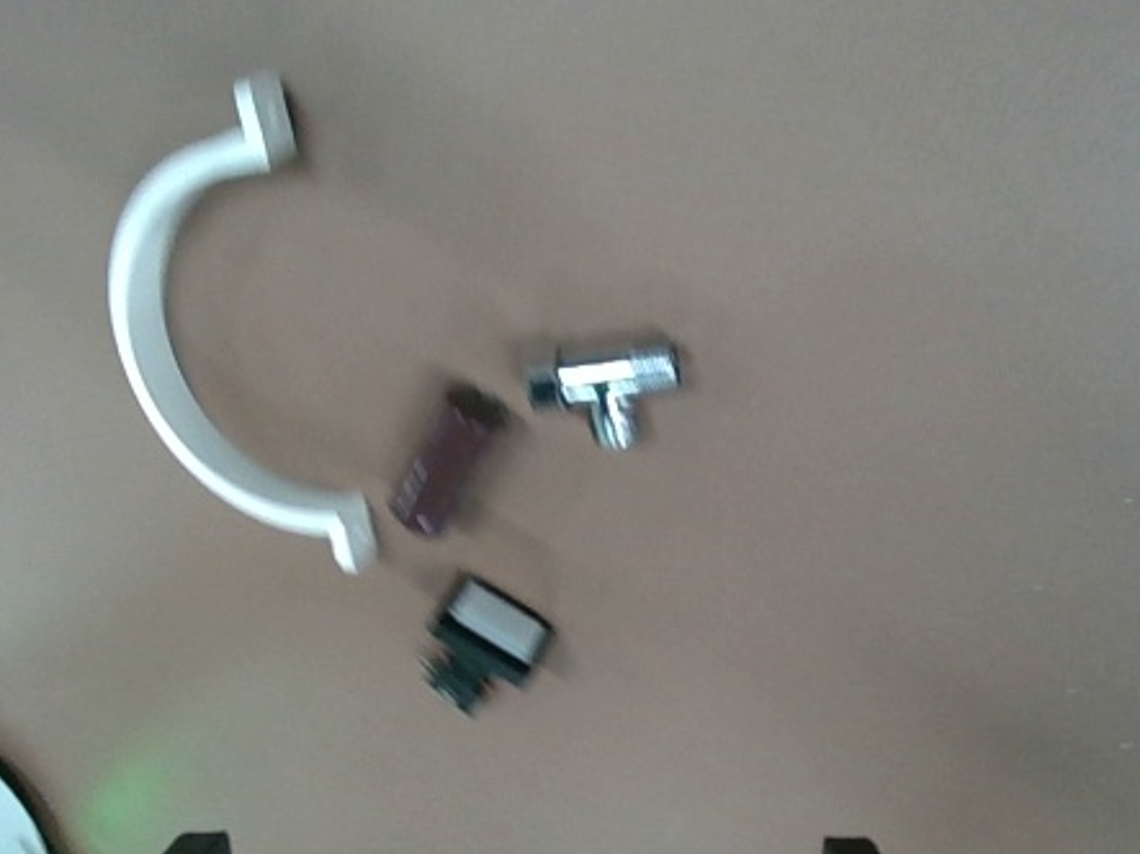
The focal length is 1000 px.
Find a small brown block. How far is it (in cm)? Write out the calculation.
Position in the image: (443, 456)
Opposite edges: (412, 532), (483, 392)
Apparent size = √((483 − 412)² + (532 − 392)²) = 157 px
Actual size ≈ 6.6 cm
Depth = focal length × actual size ÷ apparent size = 1000 × 6.6 ÷ 157 = 42.0 cm
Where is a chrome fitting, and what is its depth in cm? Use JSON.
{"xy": [608, 381], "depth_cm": 38.1}
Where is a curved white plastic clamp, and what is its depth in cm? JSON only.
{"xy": [145, 335], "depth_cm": 42.6}
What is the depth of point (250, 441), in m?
0.453
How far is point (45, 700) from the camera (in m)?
0.560
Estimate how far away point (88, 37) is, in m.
0.389
